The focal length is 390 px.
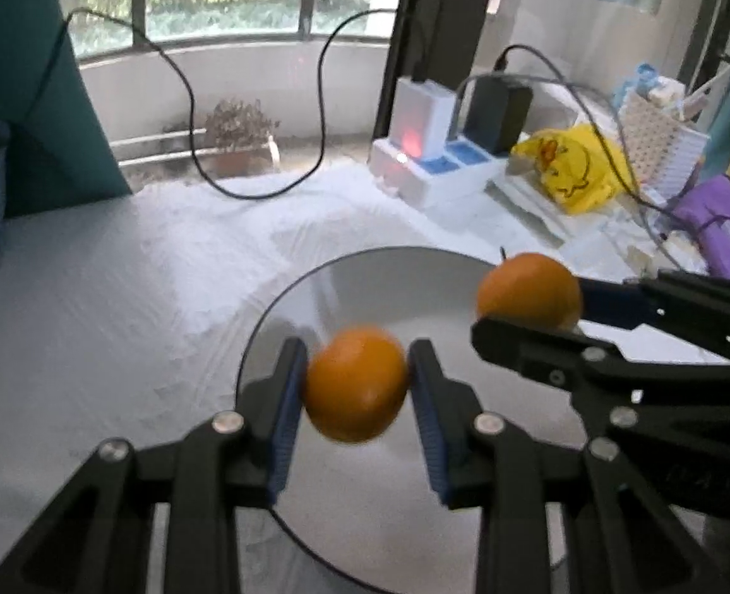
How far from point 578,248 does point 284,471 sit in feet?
0.986

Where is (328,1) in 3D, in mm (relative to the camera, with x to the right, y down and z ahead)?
(-170, -1399, 1447)

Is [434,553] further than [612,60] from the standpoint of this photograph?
No

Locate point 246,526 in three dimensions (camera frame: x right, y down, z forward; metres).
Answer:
(-0.046, 0.094, 0.132)

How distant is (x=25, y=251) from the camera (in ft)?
0.621

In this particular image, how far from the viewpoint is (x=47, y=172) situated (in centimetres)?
19.0

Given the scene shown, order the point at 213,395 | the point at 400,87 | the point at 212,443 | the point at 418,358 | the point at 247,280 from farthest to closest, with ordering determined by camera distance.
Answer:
the point at 400,87 → the point at 247,280 → the point at 213,395 → the point at 418,358 → the point at 212,443

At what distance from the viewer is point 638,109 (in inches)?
12.50

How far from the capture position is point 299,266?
233 mm

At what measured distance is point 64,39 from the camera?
0.430 feet

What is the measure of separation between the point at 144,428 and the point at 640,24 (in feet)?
5.541

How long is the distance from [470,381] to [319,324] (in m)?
0.082

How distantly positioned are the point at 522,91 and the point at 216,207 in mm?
270

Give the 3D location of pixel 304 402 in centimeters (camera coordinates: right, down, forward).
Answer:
(-1.7, 3.0, 10.5)

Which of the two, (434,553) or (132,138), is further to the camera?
(132,138)

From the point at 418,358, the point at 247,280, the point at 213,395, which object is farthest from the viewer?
the point at 247,280

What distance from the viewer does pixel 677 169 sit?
1.045 feet

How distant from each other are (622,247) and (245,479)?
0.360 m

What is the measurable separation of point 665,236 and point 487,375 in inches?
11.25

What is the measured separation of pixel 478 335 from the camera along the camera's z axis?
0.136 m

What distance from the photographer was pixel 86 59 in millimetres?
1077

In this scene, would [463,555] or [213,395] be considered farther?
[213,395]

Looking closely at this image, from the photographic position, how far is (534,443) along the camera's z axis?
0.239 feet
